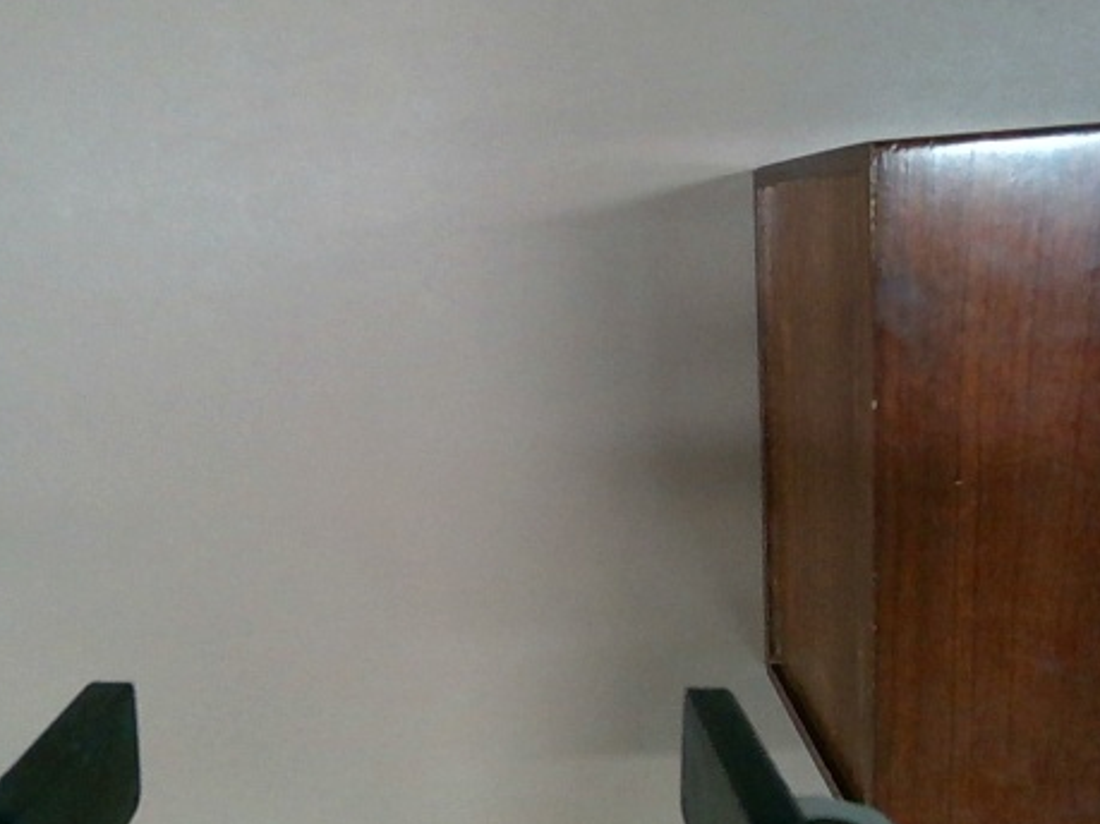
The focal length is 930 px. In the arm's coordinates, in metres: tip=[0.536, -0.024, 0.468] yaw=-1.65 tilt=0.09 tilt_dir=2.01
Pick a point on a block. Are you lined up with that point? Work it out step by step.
Block: at (995, 305)
Where the gripper would land: (505, 387)
Gap right in the picture ~ 0.219 m
Gap up in the picture ~ 0.063 m
Picture right, in the arm's axes = (cos(yaw), sin(yaw)) = (cos(-1.65), sin(-1.65)) = (-0.079, -0.997)
Picture up, in the arm's axes = (-sin(yaw), cos(yaw)) = (0.997, -0.079)
Move = gap right * picture right + gap up * picture up = 0.219 * (-0.079, -0.997) + 0.063 * (0.997, -0.079) = (0.046, -0.223) m
Target = tip + move = (0.536, -0.024) + (0.046, -0.223) = (0.582, -0.247) m
Length of the move = sqrt(0.046**2 + (-0.223)**2) = 0.228 m
Lined up (within 0.02 m)? 0.228 >= 0.02, so no
